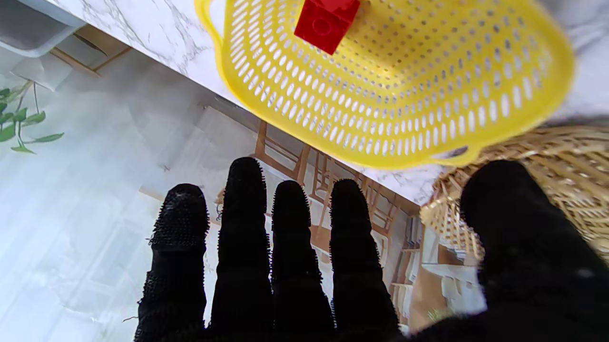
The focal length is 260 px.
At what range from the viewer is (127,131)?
512 mm

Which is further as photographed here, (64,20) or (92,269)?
(64,20)

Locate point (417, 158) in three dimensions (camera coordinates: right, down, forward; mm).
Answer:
(90, -11, 194)

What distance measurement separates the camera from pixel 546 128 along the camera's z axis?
20.2 cm

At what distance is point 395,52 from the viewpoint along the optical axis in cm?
18.9

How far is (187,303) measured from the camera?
0.276 feet

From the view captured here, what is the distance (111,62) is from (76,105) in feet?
0.389

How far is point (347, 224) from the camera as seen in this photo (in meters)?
0.109

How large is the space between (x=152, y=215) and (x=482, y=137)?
0.528 meters

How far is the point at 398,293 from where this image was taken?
2.785 ft

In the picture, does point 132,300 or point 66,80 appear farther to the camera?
point 66,80

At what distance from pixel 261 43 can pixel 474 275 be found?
4.124 ft

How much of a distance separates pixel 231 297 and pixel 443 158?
6.71 inches

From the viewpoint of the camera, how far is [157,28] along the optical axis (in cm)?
27.5

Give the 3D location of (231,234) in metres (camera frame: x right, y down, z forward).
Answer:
(-0.024, 0.022, 0.093)

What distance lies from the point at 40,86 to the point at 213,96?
0.311 meters

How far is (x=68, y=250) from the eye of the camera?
16.72 inches

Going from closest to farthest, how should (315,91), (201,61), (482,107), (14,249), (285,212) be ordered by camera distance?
(285,212) → (482,107) → (315,91) → (201,61) → (14,249)

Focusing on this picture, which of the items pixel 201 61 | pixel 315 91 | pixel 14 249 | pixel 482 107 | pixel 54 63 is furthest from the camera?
pixel 54 63

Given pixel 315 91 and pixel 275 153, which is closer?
pixel 315 91

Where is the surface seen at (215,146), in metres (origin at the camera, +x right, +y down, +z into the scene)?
(-0.187, -0.063, 0.592)

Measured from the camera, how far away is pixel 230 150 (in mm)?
605

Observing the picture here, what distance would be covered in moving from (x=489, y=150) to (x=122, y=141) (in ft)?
1.904
